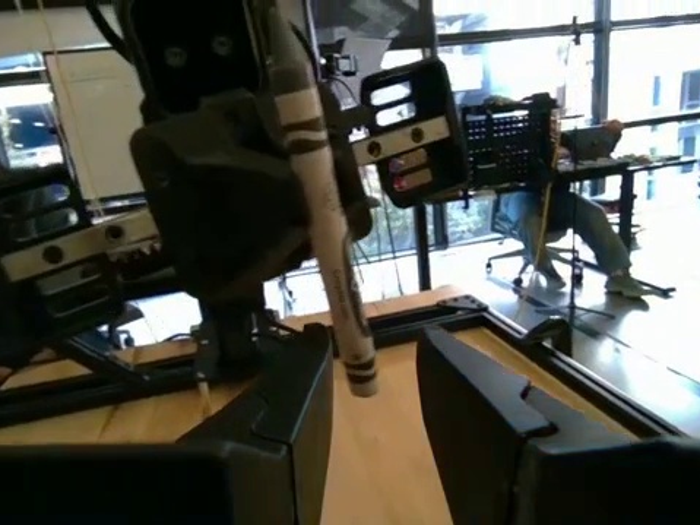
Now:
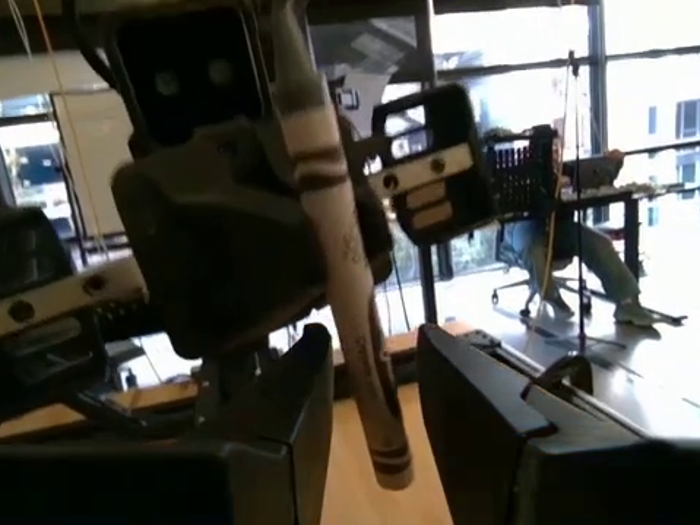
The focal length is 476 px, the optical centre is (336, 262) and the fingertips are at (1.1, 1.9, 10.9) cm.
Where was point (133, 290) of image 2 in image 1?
[148, 238]
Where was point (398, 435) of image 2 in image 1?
[366, 350]
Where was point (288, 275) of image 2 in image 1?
[278, 223]
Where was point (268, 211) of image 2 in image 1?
[263, 169]
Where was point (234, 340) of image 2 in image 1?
[235, 280]
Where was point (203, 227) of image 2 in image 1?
[212, 185]
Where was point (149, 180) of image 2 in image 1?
[162, 143]
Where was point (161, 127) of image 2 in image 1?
[170, 96]
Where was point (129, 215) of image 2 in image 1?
[146, 175]
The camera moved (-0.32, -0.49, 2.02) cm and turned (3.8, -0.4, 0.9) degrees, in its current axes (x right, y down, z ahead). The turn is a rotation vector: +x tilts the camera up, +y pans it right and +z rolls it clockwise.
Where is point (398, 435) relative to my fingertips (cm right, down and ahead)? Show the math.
Same point in image 1: (366, 350)
Lens distortion: small
Corrected for the turn = (366, 350) rotated by (-3.8, 0.4, -0.9) degrees = (371, 383)
Shift in y = 383 − 435 = -52 px
Pixels from centre = 383 − 262 = 121 px
Depth = (focal length × move down − pixels from centre × move ahead) / shift = (476 × (-0.49) − 121 × 2.02) / (-52) = (-233.24 − 244.42) / (-52) = -477.66 / (-52) = 9.2 cm
Right of the camera = (x − centre x) × depth / focal length = (398 − 336) × 9.2 / 476 = 1.2 cm
Down from the camera = (y − centre y) × depth / focal length = (435 − 262) × 9.2 / 476 = 3.3 cm
From the fingertips = (right, down, depth) − fingertips = (1.2, 3.3, 9.2) − (1.1, 1.9, 10.9) = (0.1, 1.4, -1.7) cm
Would the fingertips close on that exact spot? yes
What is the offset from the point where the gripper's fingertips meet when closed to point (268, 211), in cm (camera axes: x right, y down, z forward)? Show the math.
Same point in image 1: (263, 169)
Lens distortion: small
Corrected for the turn = (263, 169) rotated by (-3.8, 0.4, -0.9) degrees = (266, 203)
Shift in y = 203 − 211 = -8 px, too small to triangulate
Depth by eye ≈ 9.8 cm
Right of the camera = (x − centre x) × depth / focal length = (268 − 336) × 9.8 / 476 = -1.4 cm
Down from the camera = (y − centre y) × depth / focal length = (211 − 262) × 9.8 / 476 = -1.1 cm
From the fingertips = (right, down, depth) − fingertips = (-1.4, -1.1, 9.8) − (1.1, 1.9, 10.9) = (-2.5, -3.0, -1.1) cm
Would the fingertips close on that exact spot? no
